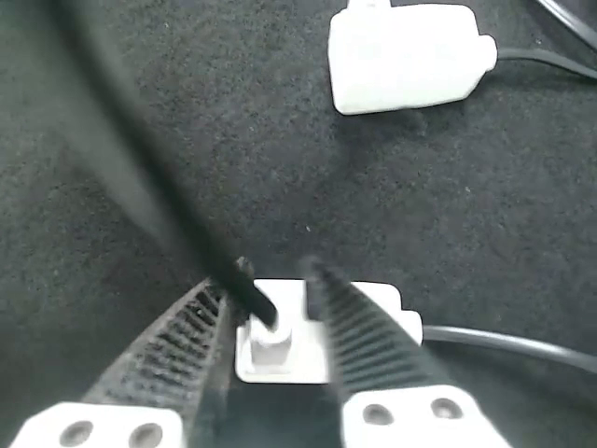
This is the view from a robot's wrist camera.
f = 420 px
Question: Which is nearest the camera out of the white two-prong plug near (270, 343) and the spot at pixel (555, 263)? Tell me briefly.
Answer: The white two-prong plug near (270, 343) is closer to the camera.

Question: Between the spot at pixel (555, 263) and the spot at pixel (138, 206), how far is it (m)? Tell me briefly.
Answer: Straight line: 0.147 metres.

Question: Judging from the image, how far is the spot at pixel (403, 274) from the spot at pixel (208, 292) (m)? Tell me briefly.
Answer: I get 0.069 metres.

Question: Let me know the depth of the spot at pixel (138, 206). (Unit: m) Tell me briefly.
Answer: About 0.152 metres from the camera.

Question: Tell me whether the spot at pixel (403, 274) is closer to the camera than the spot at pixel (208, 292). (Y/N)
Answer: N

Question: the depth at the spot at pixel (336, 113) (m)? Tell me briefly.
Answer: Roughly 0.158 metres.

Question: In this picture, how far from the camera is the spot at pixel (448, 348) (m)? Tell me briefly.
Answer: Roughly 0.141 metres.

